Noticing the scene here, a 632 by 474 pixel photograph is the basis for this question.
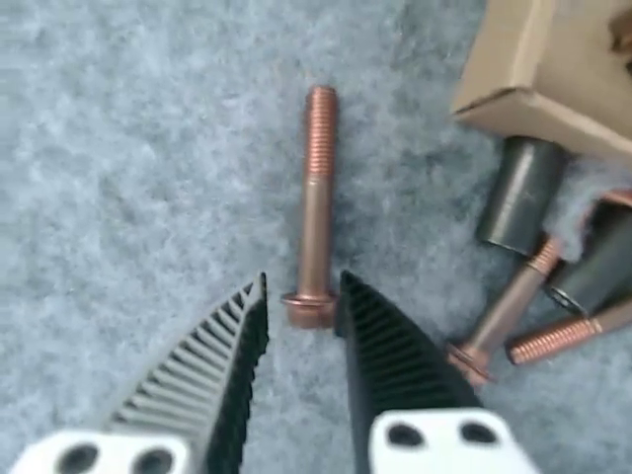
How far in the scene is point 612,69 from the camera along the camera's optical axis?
0.490 ft

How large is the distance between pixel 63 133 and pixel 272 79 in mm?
75

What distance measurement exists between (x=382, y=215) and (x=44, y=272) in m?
0.123

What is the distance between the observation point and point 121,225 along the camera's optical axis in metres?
0.158

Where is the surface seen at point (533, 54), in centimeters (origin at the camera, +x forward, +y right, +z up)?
(10.9, 5.3, 4.5)

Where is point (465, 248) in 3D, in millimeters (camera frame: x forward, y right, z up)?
(154, 51, -3)

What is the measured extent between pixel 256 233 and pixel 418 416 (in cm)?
9.5

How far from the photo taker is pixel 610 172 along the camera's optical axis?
0.141 meters

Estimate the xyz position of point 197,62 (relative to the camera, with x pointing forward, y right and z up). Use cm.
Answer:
(15.6, -4.2, 6.2)

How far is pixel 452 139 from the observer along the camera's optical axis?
0.499 feet

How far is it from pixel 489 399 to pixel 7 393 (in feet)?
0.570

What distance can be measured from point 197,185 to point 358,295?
72mm

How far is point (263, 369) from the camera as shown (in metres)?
0.161

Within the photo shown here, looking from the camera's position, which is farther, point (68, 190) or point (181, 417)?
point (68, 190)

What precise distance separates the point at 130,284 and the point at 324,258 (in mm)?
71

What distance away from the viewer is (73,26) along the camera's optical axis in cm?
15.4

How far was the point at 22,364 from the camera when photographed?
163 millimetres

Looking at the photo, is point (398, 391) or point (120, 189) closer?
point (398, 391)

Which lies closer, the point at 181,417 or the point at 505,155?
the point at 181,417

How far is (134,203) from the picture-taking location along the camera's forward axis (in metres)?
0.157

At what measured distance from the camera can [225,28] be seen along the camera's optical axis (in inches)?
6.10
